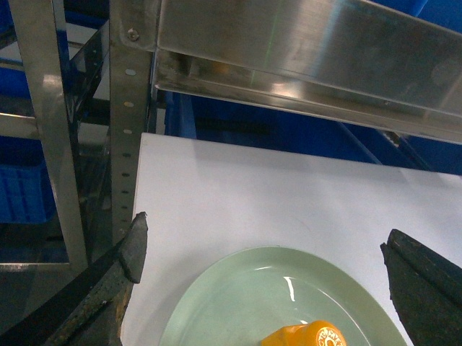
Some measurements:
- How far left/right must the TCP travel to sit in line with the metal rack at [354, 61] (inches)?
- Right by 3.5 in
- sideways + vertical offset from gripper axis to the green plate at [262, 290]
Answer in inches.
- Right by 0.5 in, down by 4.7 in
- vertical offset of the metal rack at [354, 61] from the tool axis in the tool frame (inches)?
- Up by 1.2 in
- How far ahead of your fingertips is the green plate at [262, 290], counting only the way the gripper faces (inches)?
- Roughly 3.0 in
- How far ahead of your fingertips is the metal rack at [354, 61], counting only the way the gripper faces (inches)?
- Roughly 7.2 in
